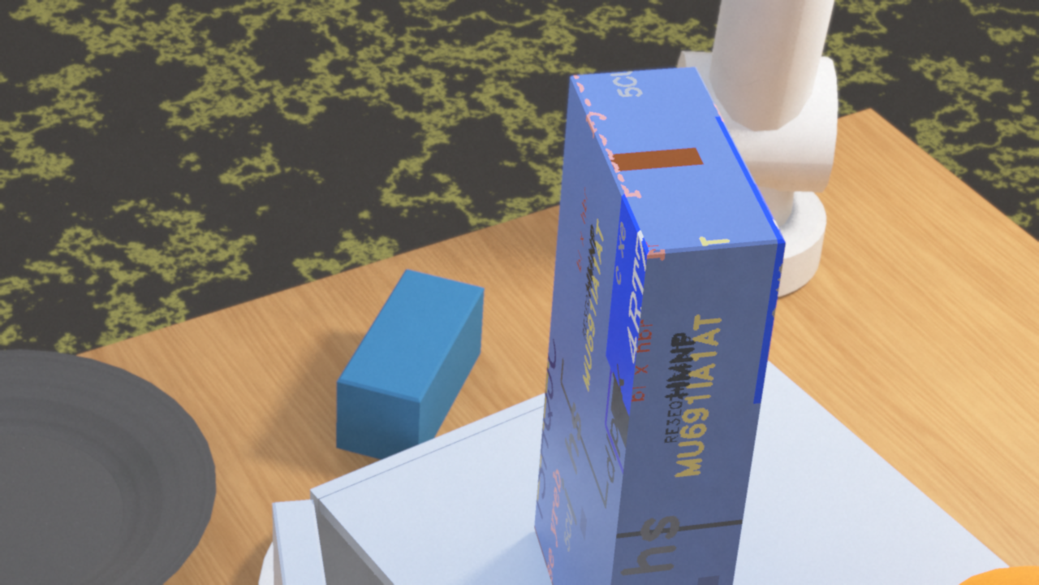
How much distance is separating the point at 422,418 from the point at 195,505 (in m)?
0.12

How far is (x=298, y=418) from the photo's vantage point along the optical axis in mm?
1207

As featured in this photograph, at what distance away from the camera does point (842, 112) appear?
284.1 centimetres

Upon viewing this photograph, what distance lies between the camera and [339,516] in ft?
2.56

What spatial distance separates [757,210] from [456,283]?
61.7 cm

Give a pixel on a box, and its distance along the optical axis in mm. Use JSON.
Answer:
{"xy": [653, 337], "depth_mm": 620}

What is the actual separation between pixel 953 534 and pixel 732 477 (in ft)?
0.52

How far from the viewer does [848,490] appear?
804 millimetres

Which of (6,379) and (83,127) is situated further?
(83,127)

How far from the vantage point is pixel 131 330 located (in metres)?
2.43

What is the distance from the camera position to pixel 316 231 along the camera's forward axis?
2586 mm

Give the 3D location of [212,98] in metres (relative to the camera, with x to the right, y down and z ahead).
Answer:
(-0.373, -0.235, 2.789)

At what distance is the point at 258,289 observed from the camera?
249.6cm

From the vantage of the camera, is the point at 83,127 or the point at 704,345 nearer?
the point at 704,345

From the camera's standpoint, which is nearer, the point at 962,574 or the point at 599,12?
the point at 962,574

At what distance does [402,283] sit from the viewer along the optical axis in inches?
48.27

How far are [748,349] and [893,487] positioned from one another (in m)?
0.20

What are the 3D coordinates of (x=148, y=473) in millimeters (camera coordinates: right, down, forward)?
(-186, 91, 1153)
